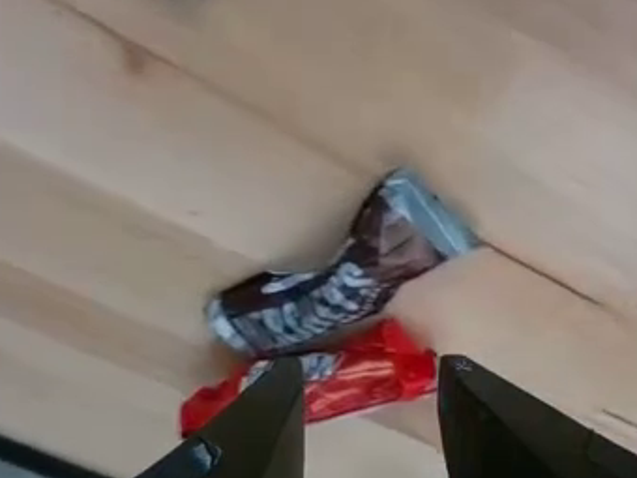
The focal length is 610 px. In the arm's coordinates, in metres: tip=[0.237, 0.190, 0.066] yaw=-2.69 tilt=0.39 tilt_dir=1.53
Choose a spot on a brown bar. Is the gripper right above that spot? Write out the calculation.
Brown bar: at (328, 289)
Going straight down, the gripper lands at: (413, 213)
Offset right in the image ≈ -0.020 m
Offset up in the image ≈ -0.020 m
Image right, in the arm's axes = (cos(yaw), sin(yaw)) = (cos(-2.69), sin(-2.69)) = (-0.900, -0.436)
Image up, in the arm's axes = (-sin(yaw), cos(yaw)) = (0.436, -0.900)
Move = offset right · image right + offset up · image up = -0.020 · (-0.900, -0.436) + (-0.020) · (0.436, -0.900) = (0.009, 0.027) m
Goal = tip + move = (0.237, 0.190) + (0.009, 0.027) = (0.246, 0.217) m
Length of the move = √(0.009² + 0.027²) = 0.028 m
Lined up (within 0.02 m)? 0.028 ≥ 0.02, so no
